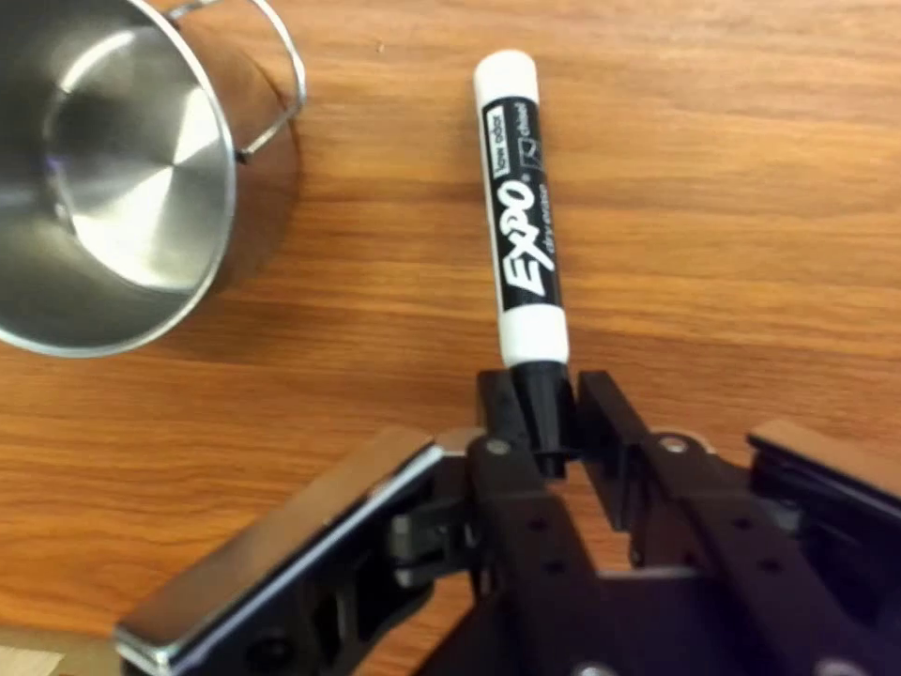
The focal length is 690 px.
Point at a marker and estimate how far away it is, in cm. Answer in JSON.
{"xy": [532, 320], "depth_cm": 17.1}
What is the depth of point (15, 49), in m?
0.202
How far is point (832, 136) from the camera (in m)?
0.213
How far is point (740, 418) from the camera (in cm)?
24.2
